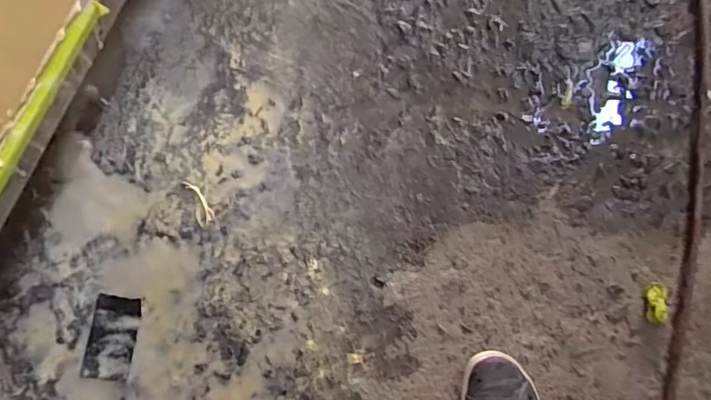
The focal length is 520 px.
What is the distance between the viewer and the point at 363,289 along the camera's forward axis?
0.746 meters

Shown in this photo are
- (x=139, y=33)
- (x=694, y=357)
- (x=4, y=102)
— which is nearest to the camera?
(x=4, y=102)

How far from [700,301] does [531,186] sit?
0.286 m

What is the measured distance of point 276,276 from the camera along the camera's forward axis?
74.9 cm

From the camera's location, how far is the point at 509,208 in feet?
2.546

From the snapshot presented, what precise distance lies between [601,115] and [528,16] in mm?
200

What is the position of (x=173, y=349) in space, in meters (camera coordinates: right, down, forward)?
(-0.256, 0.210, 0.729)

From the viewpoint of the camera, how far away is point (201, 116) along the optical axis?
2.619 ft

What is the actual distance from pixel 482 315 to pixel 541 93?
360 mm

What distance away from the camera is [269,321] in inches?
29.04

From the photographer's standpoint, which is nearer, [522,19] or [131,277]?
[131,277]

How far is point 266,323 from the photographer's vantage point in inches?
29.02

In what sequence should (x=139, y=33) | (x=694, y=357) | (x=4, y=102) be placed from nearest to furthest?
(x=4, y=102) → (x=694, y=357) → (x=139, y=33)

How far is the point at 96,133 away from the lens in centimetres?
79.4

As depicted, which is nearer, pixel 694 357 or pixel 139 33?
pixel 694 357

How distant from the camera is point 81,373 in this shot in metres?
0.720

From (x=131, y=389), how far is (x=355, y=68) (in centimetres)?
57.3

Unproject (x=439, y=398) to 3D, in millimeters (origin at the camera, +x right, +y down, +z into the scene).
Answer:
(117, 276, 721)

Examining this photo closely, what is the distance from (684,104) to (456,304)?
1.602ft

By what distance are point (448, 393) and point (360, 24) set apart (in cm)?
57.3

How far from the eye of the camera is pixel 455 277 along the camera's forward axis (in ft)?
2.469

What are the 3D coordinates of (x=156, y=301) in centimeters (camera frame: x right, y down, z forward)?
(-28.6, 14.5, 74.3)

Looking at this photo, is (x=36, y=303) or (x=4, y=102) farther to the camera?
(x=36, y=303)
